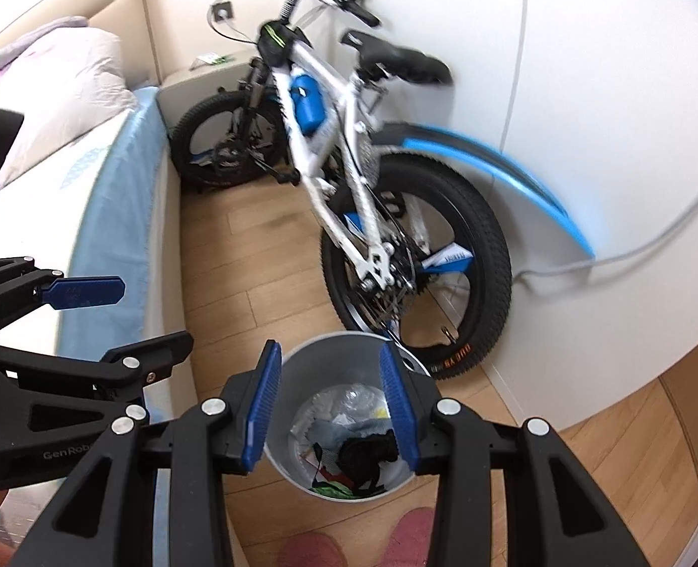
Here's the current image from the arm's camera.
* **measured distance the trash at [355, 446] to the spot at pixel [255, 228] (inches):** 28.8
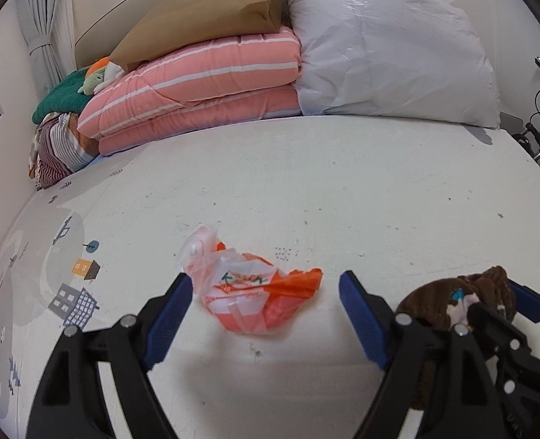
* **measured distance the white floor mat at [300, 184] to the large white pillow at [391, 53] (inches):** 11.2
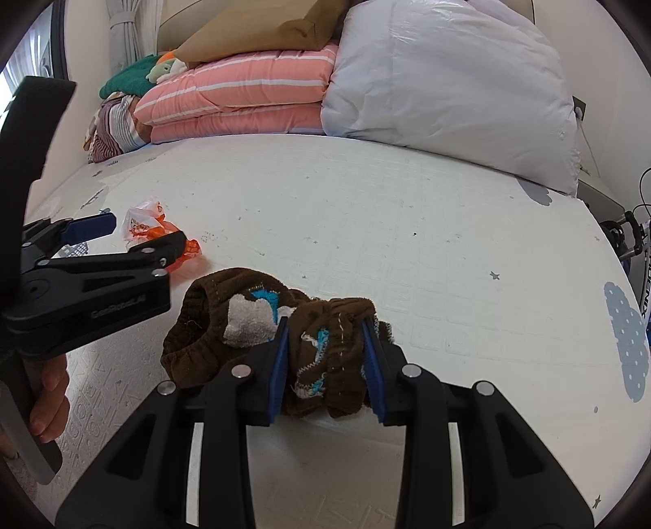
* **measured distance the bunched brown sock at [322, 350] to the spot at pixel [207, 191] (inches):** 11.1
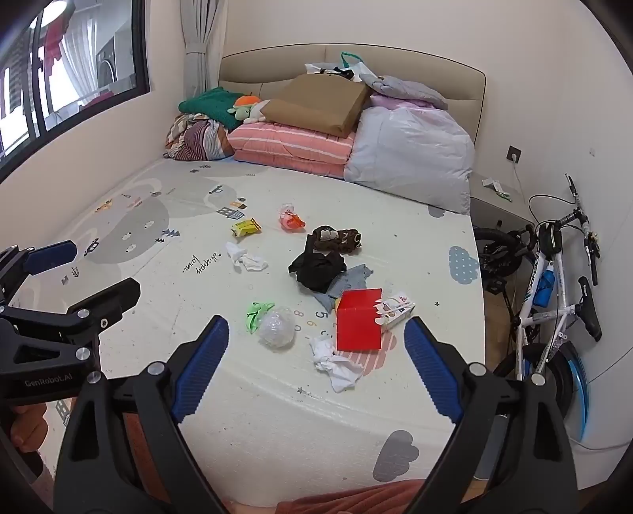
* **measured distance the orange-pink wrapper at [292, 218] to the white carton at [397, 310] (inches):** 15.0
